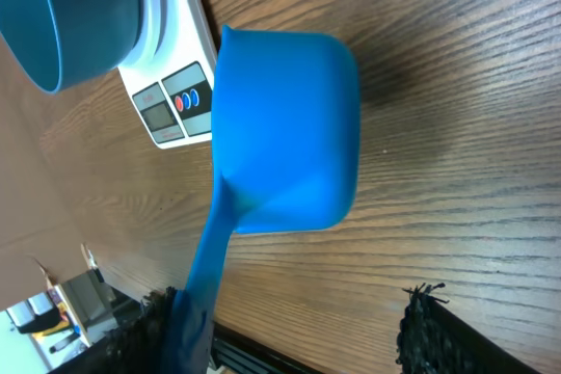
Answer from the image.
How far away from the viewer does the blue bowl at column 71, row 36 sit? Use inches. Reply in plain English.
Answer: Around 8.1 in.
State the lateral offset of the blue bowl at column 71, row 36 with respect to the gripper tips. Use inches. Reply in plain English.
Answer: Maybe 5.7 in to the left.
the small blue scoop relative to the jaws, all three axes please
Use inches. Reply in plain English.
Answer: 0.2 in to the left, 1.6 in up and 1.6 in forward, gripper frame.
Would a 6.1 in advance of the TCP along its approach vector fall short of the white scale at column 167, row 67? (Y/N)
Answer: Y.
Q: in the tool frame, how should the end effector translate to align with the white scale? Use inches. Reply in plain English.
Answer: 4.6 in to the left and 1.7 in up should do it.
